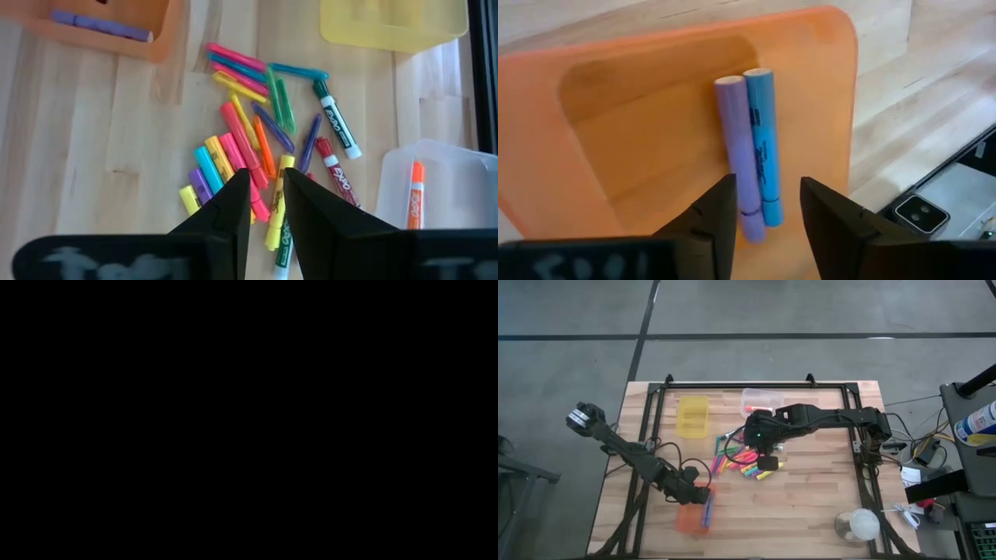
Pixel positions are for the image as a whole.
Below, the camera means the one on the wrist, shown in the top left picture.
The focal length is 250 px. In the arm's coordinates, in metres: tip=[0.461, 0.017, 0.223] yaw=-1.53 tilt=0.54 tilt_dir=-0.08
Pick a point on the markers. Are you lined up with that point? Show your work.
Markers: at (240, 135)
Where the gripper would land: (242, 182)
Gap right in the picture ≈ -0.004 m
Gap up in the picture ≈ 0.060 m
Picture right, in the arm's axes = (cos(yaw), sin(yaw)) = (cos(-1.53), sin(-1.53)) = (0.041, -0.999)
Picture up, in the arm's axes = (-sin(yaw), cos(yaw)) = (0.999, 0.041)
Move = gap right × picture right + gap up × picture up = -0.004 × (0.041, -0.999) + 0.060 × (0.999, 0.041) = (0.060, 0.006) m
New position = tip + move = (0.461, 0.017) + (0.060, 0.006) = (0.521, 0.023) m
Length of the move = √(0.060² + 0.006²) = 0.060 m
Lined up (within 0.02 m)? 0.060 ≥ 0.02, so no
